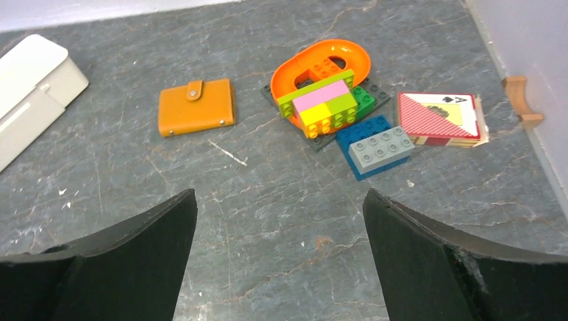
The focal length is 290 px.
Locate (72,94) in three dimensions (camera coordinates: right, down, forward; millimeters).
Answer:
(-329, -105, 450)

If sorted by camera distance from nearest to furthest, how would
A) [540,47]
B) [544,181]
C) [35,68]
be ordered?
[544,181] < [540,47] < [35,68]

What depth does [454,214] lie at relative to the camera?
31.7 centimetres

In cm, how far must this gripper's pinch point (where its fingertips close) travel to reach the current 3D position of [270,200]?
20.2

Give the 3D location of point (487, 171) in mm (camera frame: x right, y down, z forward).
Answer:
(239, 12, 334)

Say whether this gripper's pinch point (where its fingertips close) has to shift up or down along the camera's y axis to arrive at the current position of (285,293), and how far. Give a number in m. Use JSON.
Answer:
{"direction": "down", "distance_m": 0.122}

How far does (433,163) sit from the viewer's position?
13.61 inches

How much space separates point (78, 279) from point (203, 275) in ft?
0.916

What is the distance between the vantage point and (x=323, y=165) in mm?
361

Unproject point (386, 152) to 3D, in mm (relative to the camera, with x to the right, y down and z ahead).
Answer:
(114, -10, 317)

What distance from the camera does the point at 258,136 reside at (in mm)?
391

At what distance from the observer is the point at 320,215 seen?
0.334 meters

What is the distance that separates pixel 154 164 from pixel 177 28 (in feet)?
0.877

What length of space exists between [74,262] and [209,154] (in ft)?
1.085

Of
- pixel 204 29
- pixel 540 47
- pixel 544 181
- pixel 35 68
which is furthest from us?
pixel 204 29

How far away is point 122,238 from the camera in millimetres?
84

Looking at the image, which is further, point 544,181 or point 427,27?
point 427,27

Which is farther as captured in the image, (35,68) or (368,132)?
(35,68)

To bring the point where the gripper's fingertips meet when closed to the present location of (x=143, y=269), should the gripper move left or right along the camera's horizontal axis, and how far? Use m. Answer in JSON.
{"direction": "left", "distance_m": 0.043}

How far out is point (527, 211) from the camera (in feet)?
1.015

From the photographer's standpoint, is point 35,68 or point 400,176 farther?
point 35,68

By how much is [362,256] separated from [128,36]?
1.736ft

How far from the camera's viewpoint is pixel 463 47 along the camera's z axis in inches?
16.42

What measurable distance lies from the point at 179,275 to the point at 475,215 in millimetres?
318

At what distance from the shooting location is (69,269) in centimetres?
6.0

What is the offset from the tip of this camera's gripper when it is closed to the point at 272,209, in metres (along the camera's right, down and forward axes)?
(-0.011, 0.040, 0.194)

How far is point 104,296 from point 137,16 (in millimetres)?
601
